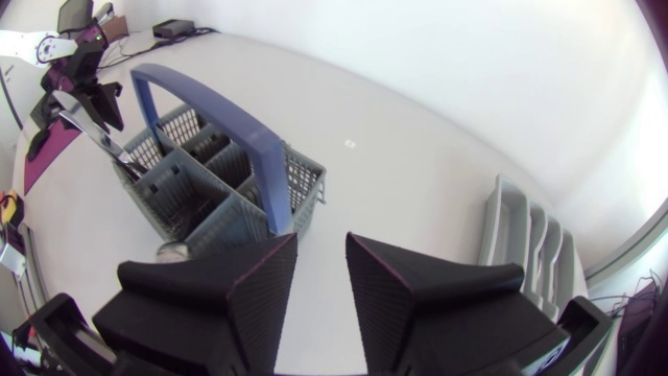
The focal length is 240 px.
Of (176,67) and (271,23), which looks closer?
(176,67)

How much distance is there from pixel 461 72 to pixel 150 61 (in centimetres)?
96.9

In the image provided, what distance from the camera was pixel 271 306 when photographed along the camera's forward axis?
0.07 meters

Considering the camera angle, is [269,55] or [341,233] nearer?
[341,233]

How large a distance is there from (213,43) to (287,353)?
0.91 metres

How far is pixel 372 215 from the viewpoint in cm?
34.4

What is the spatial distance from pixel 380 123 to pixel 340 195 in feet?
0.70

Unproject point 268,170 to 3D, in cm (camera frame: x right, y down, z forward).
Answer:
(-3.1, -0.3, 13.1)

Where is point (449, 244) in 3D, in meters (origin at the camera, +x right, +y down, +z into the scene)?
(0.196, 0.108, 0.325)

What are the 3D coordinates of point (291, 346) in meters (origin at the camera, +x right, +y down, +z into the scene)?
(-0.037, 0.194, 0.218)

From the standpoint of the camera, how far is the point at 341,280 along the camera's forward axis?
0.28m

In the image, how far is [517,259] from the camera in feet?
0.91

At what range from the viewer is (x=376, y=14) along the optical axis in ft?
1.59

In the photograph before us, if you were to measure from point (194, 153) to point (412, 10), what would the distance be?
54.3cm

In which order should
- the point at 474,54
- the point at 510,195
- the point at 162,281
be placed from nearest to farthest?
the point at 162,281
the point at 510,195
the point at 474,54

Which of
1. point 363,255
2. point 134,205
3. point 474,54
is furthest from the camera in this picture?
point 474,54

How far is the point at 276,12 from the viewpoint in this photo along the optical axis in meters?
0.61

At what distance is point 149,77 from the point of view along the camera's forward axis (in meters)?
0.14

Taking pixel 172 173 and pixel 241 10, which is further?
pixel 241 10

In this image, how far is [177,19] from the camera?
0.84 metres

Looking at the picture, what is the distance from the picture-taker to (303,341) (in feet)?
0.74

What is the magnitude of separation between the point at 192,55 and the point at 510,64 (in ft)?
2.98

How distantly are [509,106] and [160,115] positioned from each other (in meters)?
0.82
